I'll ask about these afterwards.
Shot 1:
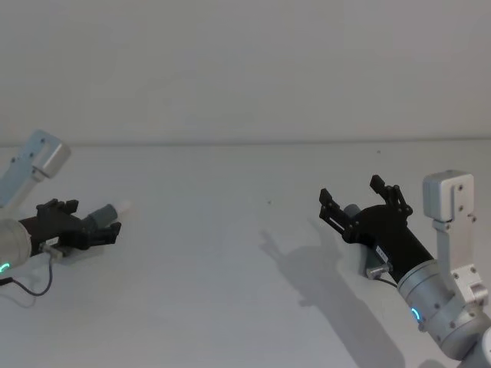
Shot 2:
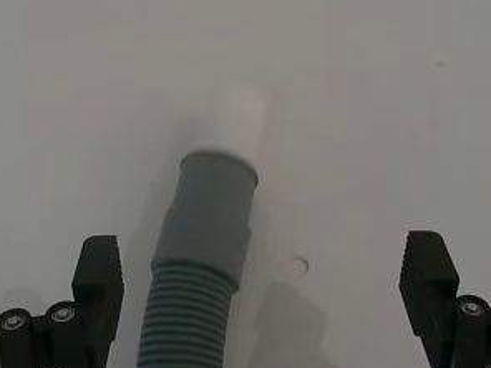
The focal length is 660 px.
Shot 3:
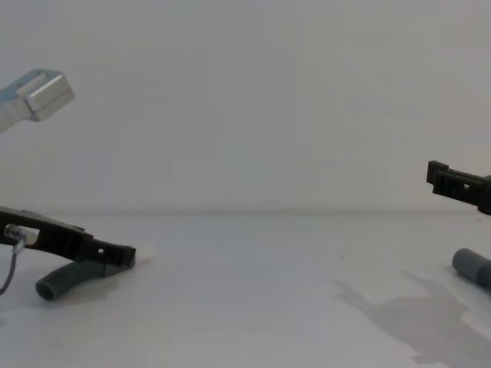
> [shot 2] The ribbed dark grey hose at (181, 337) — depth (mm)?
It's roughly 166mm from the lens.
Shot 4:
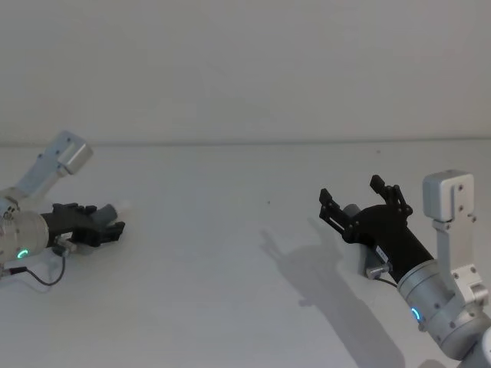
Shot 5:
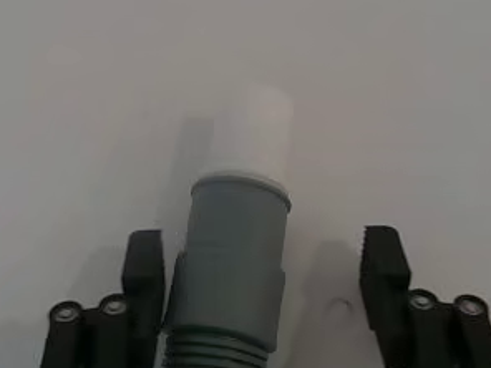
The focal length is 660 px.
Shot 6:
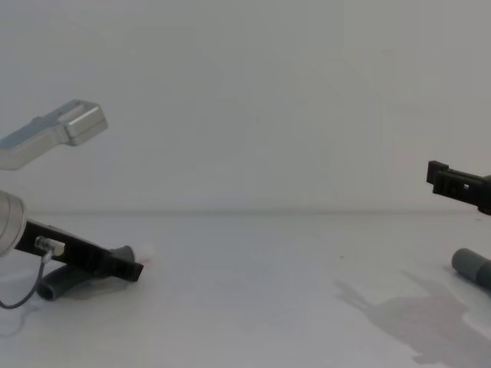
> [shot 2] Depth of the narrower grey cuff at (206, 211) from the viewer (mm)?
Roughly 184mm from the viewpoint.
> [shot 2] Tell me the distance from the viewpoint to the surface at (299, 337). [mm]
About 187mm.
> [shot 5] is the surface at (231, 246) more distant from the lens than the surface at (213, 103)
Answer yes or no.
no
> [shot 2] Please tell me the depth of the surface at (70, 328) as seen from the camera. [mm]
Approximately 139mm.
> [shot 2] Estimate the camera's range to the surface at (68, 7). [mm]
About 242mm from the camera.
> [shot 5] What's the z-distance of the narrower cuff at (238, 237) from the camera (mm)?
It's roughly 153mm from the lens.
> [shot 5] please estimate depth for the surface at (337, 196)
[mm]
169mm from the camera.
